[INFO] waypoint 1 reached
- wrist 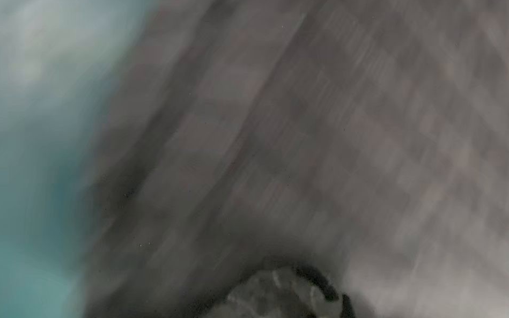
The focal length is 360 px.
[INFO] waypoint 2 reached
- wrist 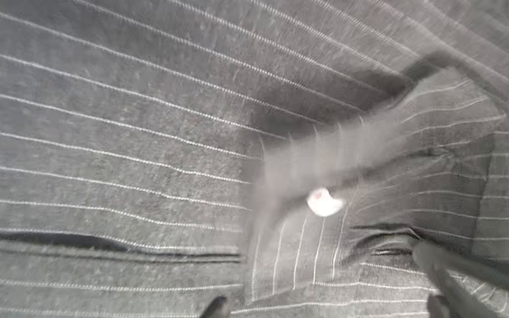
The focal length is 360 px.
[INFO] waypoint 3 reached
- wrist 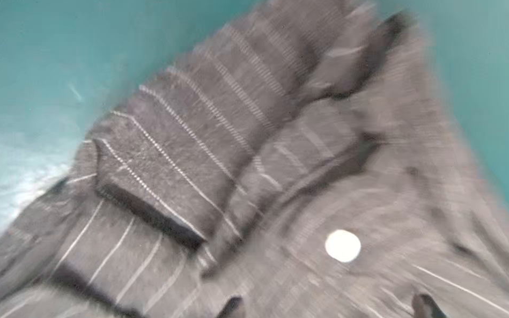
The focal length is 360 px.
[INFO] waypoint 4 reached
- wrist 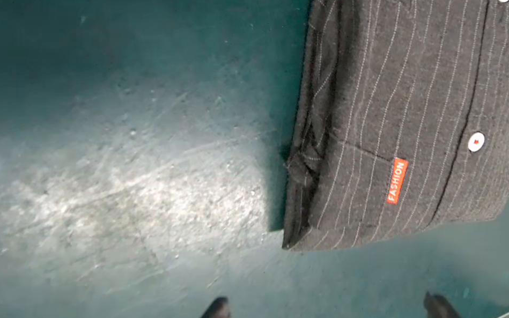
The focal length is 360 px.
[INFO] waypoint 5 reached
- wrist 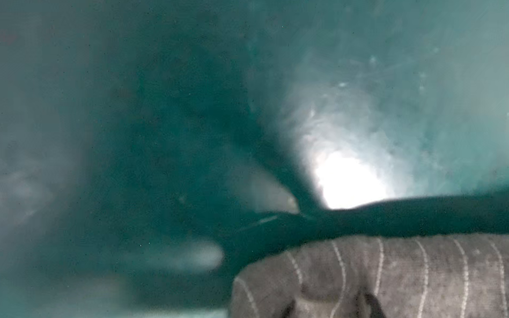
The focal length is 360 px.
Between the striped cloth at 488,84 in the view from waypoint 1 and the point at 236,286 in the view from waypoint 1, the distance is 3 inches.
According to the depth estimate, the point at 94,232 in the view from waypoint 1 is 4 inches from the camera.
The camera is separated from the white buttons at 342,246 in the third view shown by 6 inches.
